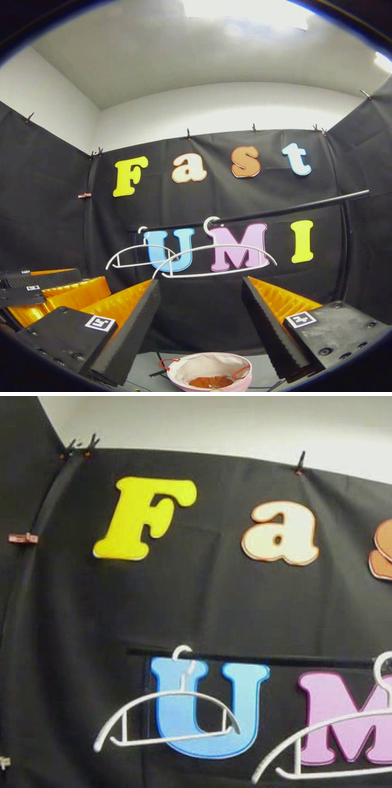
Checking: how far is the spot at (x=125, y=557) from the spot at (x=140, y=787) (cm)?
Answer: About 75.0 cm
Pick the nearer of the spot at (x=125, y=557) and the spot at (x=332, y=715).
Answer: The spot at (x=332, y=715)
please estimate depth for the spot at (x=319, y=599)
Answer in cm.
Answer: About 100.7 cm
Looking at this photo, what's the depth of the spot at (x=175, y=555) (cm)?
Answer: About 113.0 cm
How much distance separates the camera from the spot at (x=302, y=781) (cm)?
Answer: About 83.7 cm
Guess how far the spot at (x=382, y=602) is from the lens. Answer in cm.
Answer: About 97.2 cm
